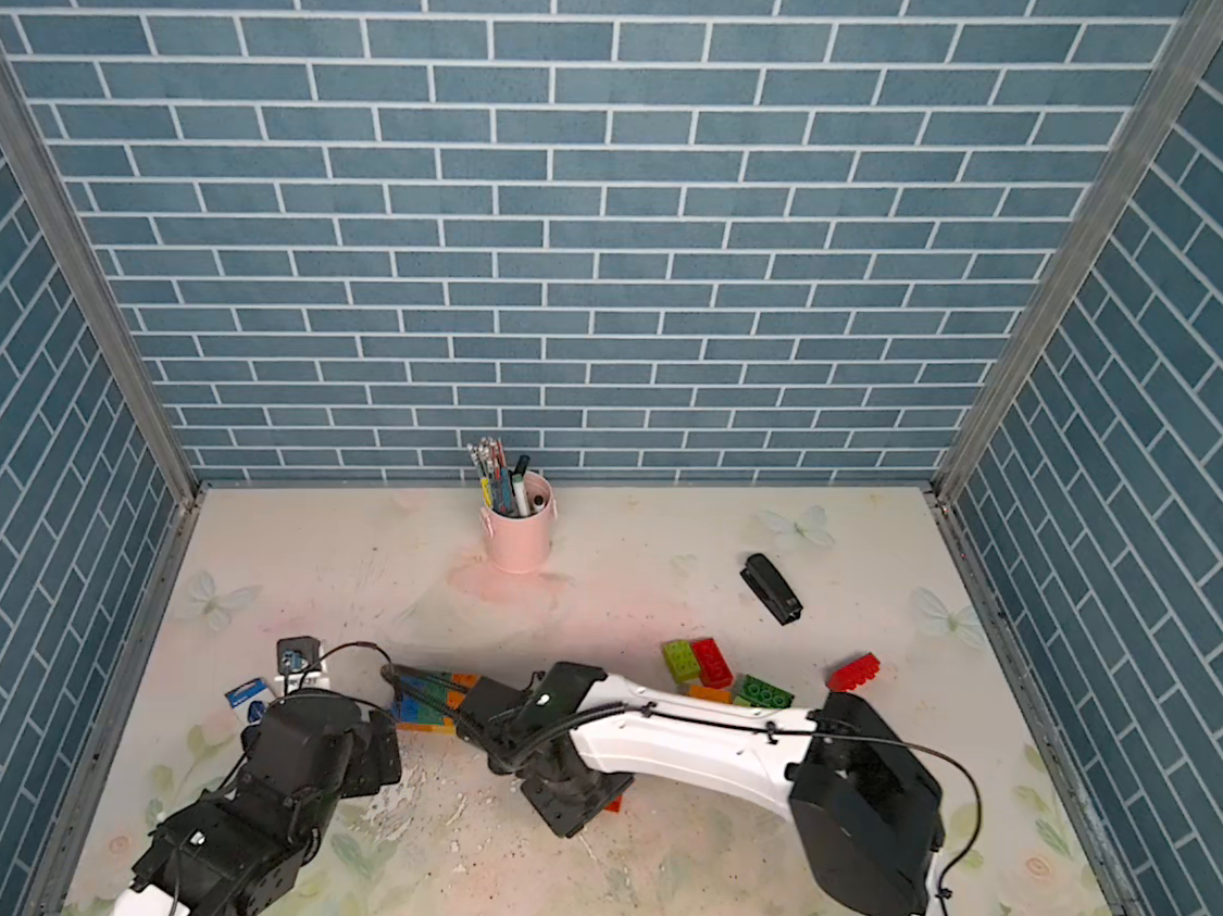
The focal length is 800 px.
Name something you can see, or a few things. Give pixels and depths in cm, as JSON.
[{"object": "black stapler", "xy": [784, 606], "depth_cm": 106.7}, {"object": "pink pen cup", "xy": [519, 543], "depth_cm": 108.9}, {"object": "pens in cup", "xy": [512, 500], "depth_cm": 106.9}]
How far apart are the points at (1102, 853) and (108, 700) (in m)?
1.243
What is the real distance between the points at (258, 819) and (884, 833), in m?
0.421
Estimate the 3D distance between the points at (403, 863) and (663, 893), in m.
0.282
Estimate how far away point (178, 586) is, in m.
1.113
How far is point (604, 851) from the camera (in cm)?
88.2
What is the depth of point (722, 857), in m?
0.877
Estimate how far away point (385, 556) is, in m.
1.141
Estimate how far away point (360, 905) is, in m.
0.844
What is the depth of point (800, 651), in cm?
104.9
